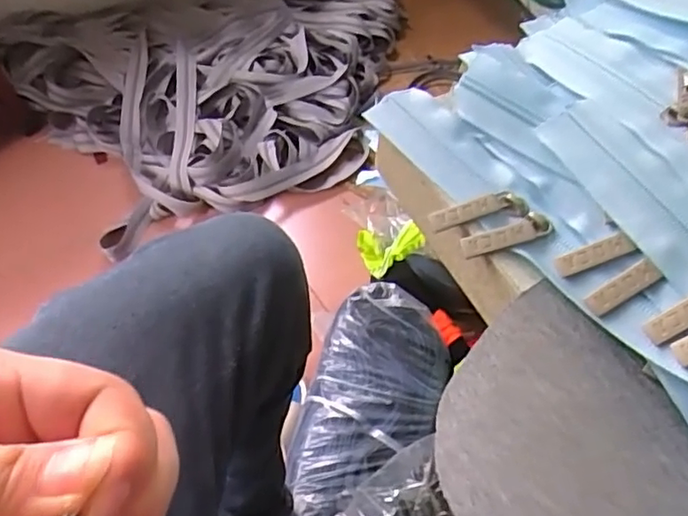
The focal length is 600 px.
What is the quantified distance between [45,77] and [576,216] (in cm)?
122.6

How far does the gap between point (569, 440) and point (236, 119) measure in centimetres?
112.9

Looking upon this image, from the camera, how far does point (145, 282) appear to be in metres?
0.44

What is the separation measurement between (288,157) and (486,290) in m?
0.98

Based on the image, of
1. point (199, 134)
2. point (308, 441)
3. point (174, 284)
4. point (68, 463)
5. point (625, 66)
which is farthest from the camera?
point (199, 134)

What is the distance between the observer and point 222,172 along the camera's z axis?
3.789ft

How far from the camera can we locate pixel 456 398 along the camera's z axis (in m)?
0.26

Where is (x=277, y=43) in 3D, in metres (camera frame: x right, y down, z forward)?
(-0.143, -0.466, 1.306)

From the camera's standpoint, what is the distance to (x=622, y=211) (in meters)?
0.24

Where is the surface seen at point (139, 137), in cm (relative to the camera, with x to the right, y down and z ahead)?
(-41.9, -24.6, 123.7)

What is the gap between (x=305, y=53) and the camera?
1.31 m

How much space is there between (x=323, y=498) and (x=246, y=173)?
63.2cm

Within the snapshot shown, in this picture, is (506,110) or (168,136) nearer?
(506,110)

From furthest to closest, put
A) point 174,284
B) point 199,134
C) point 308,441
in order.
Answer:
point 199,134
point 308,441
point 174,284

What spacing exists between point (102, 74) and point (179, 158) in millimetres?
276

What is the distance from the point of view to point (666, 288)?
0.739 feet

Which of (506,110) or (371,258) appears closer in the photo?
(506,110)

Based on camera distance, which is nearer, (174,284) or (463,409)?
(463,409)

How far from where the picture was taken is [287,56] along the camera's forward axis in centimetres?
129.7

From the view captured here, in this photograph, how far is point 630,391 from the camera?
22.1cm

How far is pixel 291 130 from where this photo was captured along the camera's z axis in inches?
48.72

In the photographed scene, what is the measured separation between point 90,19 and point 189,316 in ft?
3.67

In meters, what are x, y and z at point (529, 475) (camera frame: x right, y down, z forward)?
(0.069, 0.081, 0.223)
